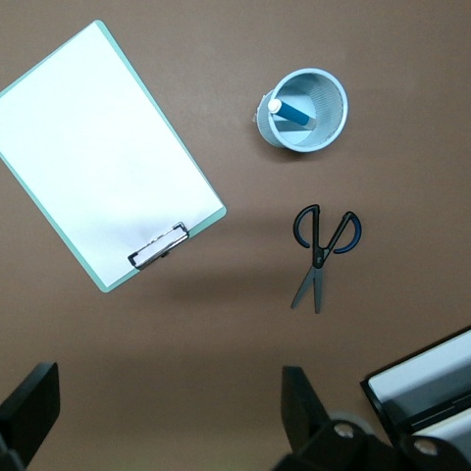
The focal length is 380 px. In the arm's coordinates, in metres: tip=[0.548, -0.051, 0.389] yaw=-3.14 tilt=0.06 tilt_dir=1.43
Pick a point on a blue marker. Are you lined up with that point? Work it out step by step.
Blue marker: at (280, 108)
Where the gripper would land: (190, 231)
Error right in the image ≈ 0.100 m
Error up in the image ≈ 0.152 m
Image right, in the arm's axes = (cos(yaw), sin(yaw)) = (cos(-3.14), sin(-3.14)) = (-1.000, -0.002)
Image up, in the arm's axes = (-sin(yaw), cos(yaw)) = (0.002, -1.000)
Move = error right × image right + error up × image up = 0.100 × (-1.000, -0.002) + 0.152 × (0.002, -1.000) = (-0.100, -0.152) m
Target = tip + move = (0.548, -0.051) + (-0.100, -0.152) = (0.448, -0.203) m
Distance to move = √((-0.100)² + (-0.152)²) = 0.182 m
Lined up (within 0.02 m)? 0.182 ≥ 0.02, so no
